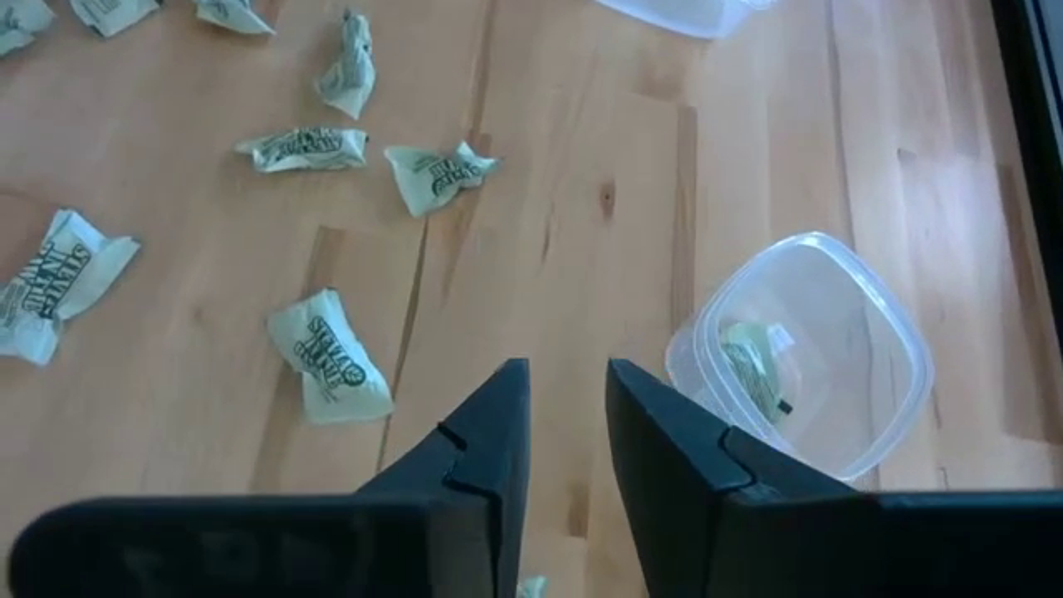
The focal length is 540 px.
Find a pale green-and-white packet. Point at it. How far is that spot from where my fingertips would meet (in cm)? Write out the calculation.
Where the fingertips would meet: pixel (580, 390), depth ≈ 10.9 cm
Pale green-and-white packet: pixel (344, 384), depth ≈ 19.9 cm
Ahead = object depth − fingertip depth = 19.9 − 10.9 = 9.0 cm
Right of the fingertips ≈ -7.8 cm
Down from the fingertips ≈ 1.4 cm
Distance = √(ahead² + right² + down²) = √(9.0² + (-7.8)² + 1.4²) = 12.0 cm
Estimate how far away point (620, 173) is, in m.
0.270
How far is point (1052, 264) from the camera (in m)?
0.318
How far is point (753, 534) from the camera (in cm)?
5.5
